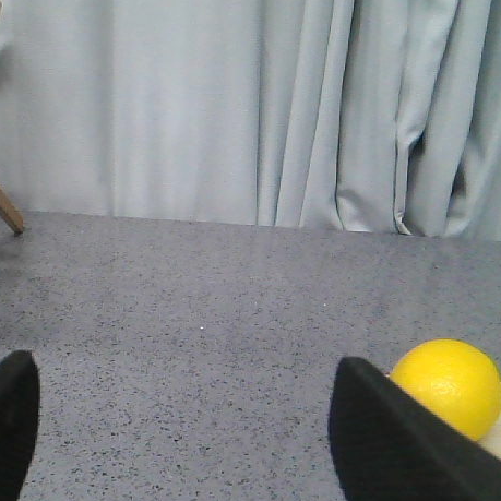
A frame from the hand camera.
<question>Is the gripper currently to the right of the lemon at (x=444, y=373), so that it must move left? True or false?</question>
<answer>false</answer>
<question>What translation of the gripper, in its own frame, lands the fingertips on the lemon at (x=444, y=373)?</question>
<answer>right 166 mm; down 131 mm; forward 195 mm</answer>
